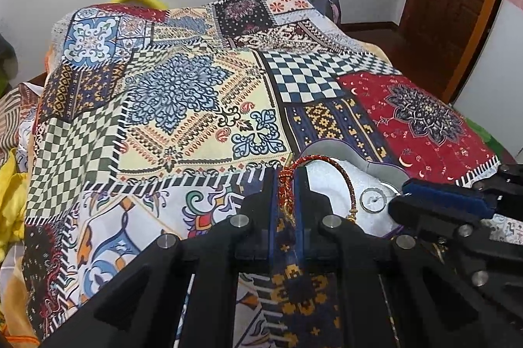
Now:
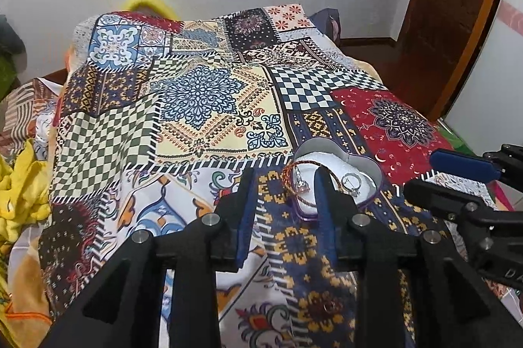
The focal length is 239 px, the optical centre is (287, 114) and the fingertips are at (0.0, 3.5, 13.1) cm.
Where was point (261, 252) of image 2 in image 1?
[252, 302]
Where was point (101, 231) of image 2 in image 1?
[65, 264]
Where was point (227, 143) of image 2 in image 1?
[206, 151]
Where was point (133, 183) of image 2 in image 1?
[90, 209]
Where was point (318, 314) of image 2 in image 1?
out of view
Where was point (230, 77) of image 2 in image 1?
[213, 65]
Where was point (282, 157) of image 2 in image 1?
[279, 167]
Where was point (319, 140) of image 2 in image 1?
[327, 142]
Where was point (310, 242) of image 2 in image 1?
[319, 284]
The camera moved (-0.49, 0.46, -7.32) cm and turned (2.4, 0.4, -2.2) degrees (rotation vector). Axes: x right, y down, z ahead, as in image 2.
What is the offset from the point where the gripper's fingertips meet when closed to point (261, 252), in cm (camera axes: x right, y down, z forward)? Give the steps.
Same point in image 1: (252, 302)
Lens distortion: too large to triangulate
Depth by eye ≈ 19.1 cm
Right of the camera ≈ -2.4 cm
Down from the camera ≈ 12.6 cm
From the fingertips = (right, down, depth) - fingertips = (-2.4, 12.6, 19.1) - (0.0, 3.5, 13.1) = (-2.4, 9.1, 6.0) cm
Between the fingers? no
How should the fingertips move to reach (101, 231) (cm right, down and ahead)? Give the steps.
Same point in image 1: (65, 264)
Lens distortion: too large to triangulate
Depth by eye ≈ 16.9 cm
Right of the camera ≈ -19.4 cm
Down from the camera ≈ 12.2 cm
From the fingertips = (right, down, depth) - fingertips = (-19.4, 12.2, 16.9) - (0.0, 3.5, 13.1) = (-19.4, 8.7, 3.8) cm
Between the fingers? no
